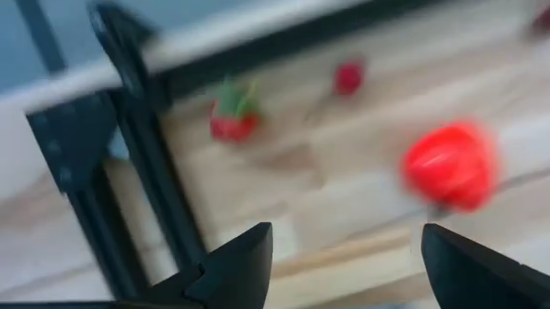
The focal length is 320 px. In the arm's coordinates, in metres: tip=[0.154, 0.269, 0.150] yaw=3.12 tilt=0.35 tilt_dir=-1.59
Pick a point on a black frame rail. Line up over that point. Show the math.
Black frame rail: at (73, 126)
Where the gripper would land: (334, 206)
Offset right in the picture: about -0.181 m
Offset up in the picture: about 0.059 m
Picture right, in the arm's axes = (cos(yaw), sin(yaw)) = (cos(3.12), sin(3.12)) = (-1.000, 0.022)
Picture up, in the arm's axes = (-sin(yaw), cos(yaw)) = (-0.022, -1.000)
Move = offset right * picture right + offset up * picture up = -0.181 * (-1.000, 0.022) + 0.059 * (-0.022, -1.000) = (0.180, -0.063) m
New position = tip + move = (0.154, 0.269) + (0.180, -0.063) = (0.334, 0.206) m
Length of the move = sqrt(0.180^2 + (-0.063)^2) = 0.191 m
Lined up before moving (within 0.02 m)? 0.191 >= 0.02, so no
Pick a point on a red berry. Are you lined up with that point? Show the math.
Red berry: at (350, 70)
Where the gripper would land: (334, 206)
Offset right in the picture: about 0.012 m
Offset up in the picture: about 0.099 m
Picture right, in the arm's axes = (cos(yaw), sin(yaw)) = (cos(3.12), sin(3.12)) = (-1.000, 0.022)
Picture up, in the arm's axes = (-sin(yaw), cos(yaw)) = (-0.022, -1.000)
Move = offset right * picture right + offset up * picture up = 0.012 * (-1.000, 0.022) + 0.099 * (-0.022, -1.000) = (-0.014, -0.099) m
New position = tip + move = (0.154, 0.269) + (-0.014, -0.099) = (0.140, 0.170) m
Length of the move = sqrt((-0.014)^2 + (-0.099)^2) = 0.100 m
Lined up (within 0.02 m)? 0.100 >= 0.02, so no
